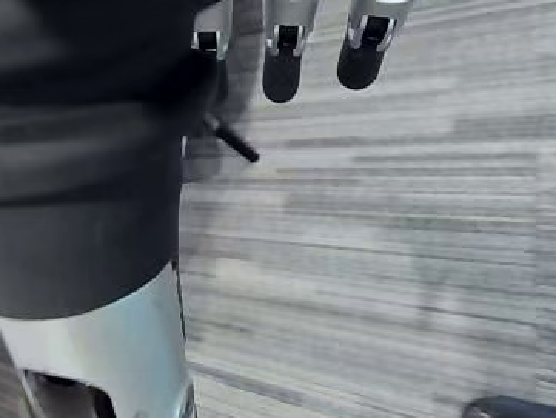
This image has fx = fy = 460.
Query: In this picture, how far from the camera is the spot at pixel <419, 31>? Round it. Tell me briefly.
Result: Depth: 66 cm.
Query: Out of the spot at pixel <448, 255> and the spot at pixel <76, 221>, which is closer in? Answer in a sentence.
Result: It looks like the spot at pixel <76, 221> is nearer.
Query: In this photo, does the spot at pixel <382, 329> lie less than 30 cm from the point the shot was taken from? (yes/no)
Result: No
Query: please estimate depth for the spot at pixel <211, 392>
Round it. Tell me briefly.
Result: Roughly 67 cm.
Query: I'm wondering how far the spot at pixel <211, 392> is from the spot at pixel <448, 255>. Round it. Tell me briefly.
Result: Somewhere around 37 cm.
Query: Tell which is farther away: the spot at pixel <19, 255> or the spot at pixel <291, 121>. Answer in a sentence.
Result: That's the spot at pixel <291, 121>.
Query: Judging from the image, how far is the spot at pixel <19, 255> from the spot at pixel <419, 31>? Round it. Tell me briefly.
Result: 69 cm
